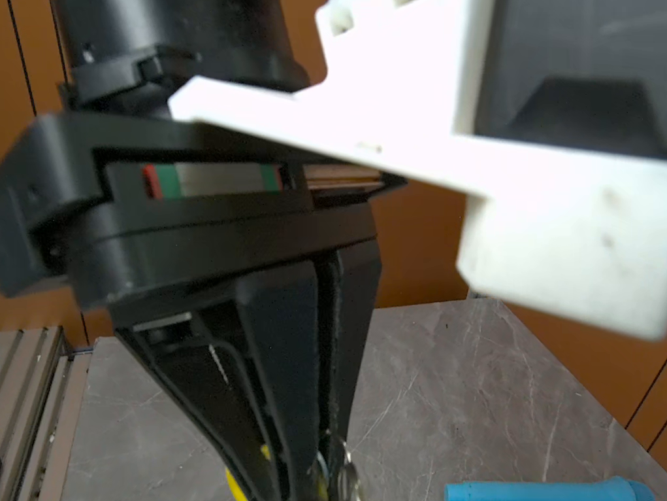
Estimate the distance from the camera to pixel (592, 433). A rough figure will do.
I'd say 57 cm.
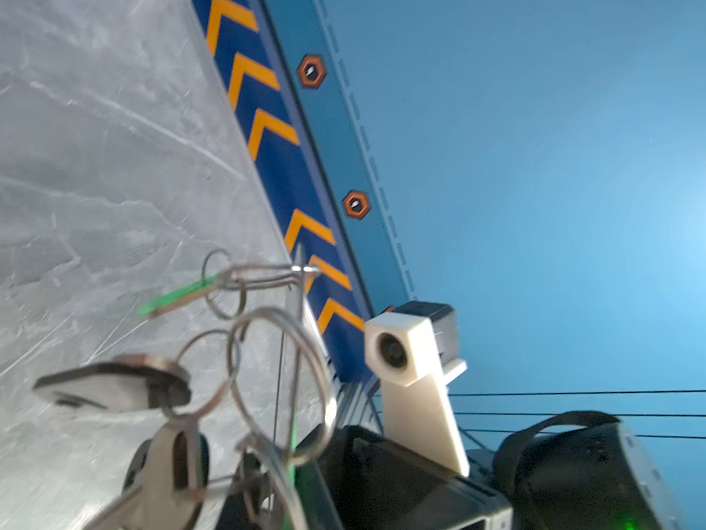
Estimate the distance from the camera to pixel (700, 69). A rough figure will do.
I'd say 45 cm.
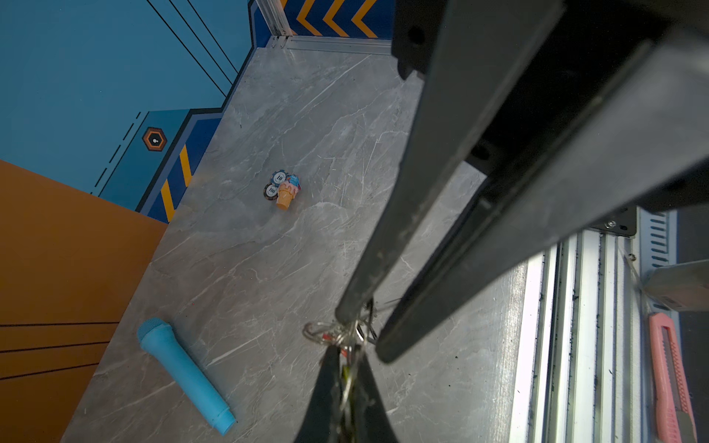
Estimate the distance from the camera to pixel (447, 379). A rough figure will do.
I'd say 37 cm.
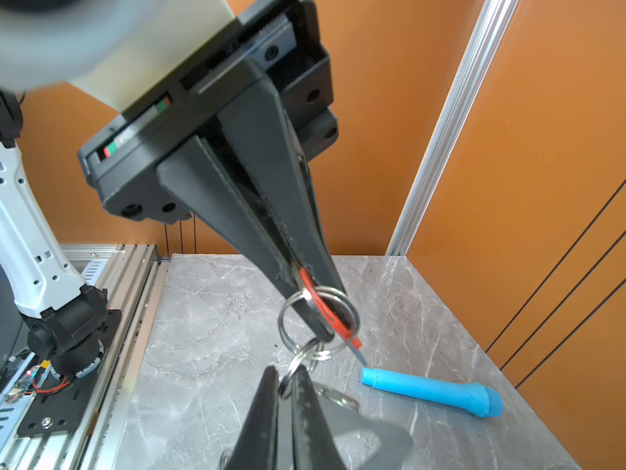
Estimate the distance from the camera to pixel (421, 217). A rough figure will do.
I'd say 81 cm.
